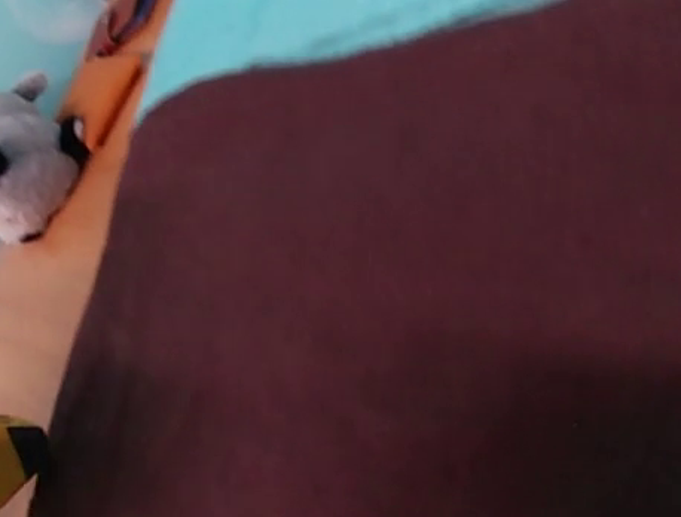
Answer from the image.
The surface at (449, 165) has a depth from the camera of one hundred eighty-two millimetres.
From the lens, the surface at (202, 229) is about two hundred fifty-nine millimetres away.
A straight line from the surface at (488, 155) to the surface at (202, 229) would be one hundred thirty-two millimetres long.
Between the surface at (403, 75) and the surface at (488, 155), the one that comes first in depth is the surface at (488, 155).
